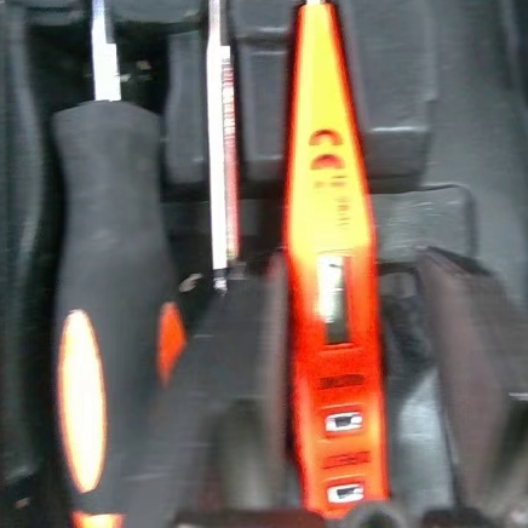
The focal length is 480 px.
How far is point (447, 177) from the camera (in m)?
0.12
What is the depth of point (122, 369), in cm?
8.7
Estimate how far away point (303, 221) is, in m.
0.10
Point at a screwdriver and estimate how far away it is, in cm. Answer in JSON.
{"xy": [330, 237], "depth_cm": 9.6}
